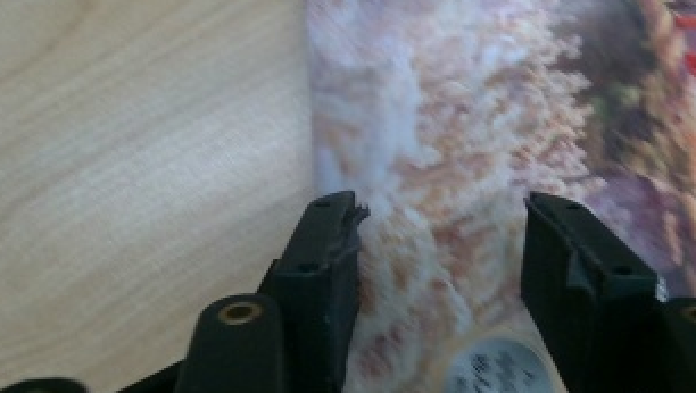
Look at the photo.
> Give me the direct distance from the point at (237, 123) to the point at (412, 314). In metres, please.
0.064
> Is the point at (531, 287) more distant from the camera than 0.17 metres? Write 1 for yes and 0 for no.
0
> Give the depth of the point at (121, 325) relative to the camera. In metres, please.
0.119
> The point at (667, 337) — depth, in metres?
0.060
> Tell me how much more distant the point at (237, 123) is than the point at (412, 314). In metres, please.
0.029
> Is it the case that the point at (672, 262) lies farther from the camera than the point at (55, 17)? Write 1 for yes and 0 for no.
0
